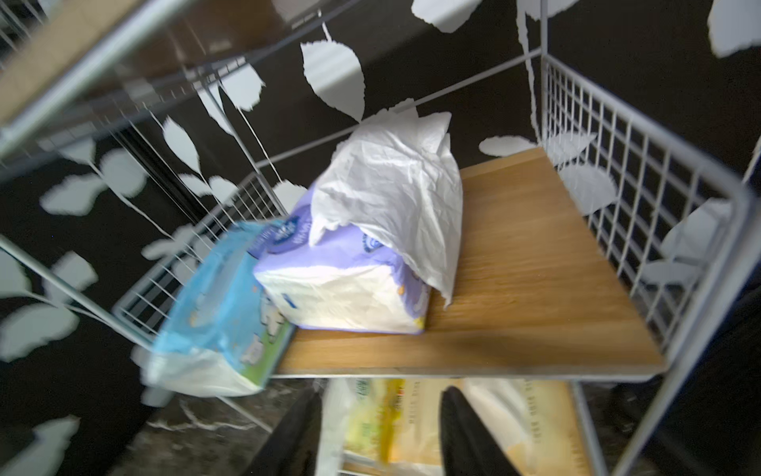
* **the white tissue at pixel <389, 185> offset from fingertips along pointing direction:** 7.9 cm
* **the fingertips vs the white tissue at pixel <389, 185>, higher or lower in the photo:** Lower
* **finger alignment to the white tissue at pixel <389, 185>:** Right by 0.6 cm; up by 5.0 cm
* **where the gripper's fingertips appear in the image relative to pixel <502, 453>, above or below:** Above
